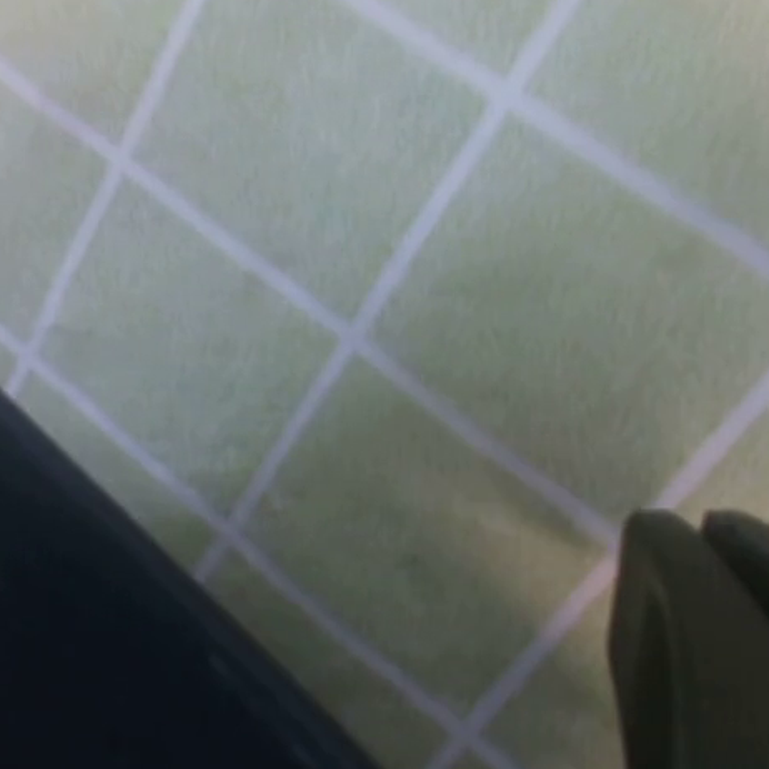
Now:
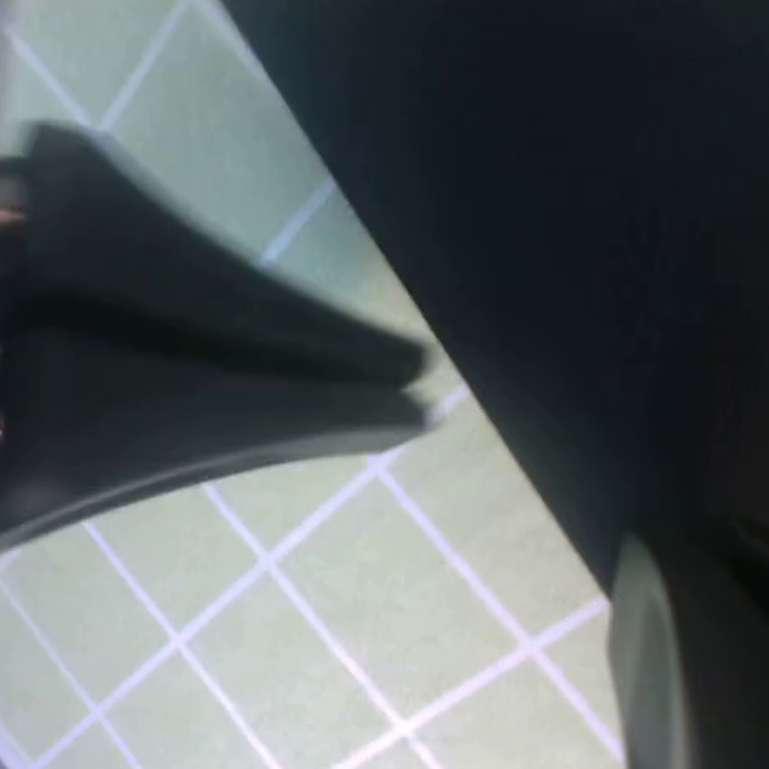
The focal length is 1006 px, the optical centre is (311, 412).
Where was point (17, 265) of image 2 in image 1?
out of view
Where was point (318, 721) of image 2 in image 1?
out of view
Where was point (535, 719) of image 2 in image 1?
out of view
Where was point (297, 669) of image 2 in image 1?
out of view
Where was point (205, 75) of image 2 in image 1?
out of view
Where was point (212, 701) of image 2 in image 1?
out of view
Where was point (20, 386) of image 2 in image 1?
out of view
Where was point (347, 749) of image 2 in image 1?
out of view
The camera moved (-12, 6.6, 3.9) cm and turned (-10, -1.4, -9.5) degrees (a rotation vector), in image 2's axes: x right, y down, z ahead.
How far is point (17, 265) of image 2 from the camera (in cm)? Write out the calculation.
In image 1: out of view, so can't triangulate
Depth by eye ≈ 13.8 cm
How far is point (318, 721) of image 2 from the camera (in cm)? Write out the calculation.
In image 1: out of view, so can't triangulate
Depth by eye ≈ 23.8 cm
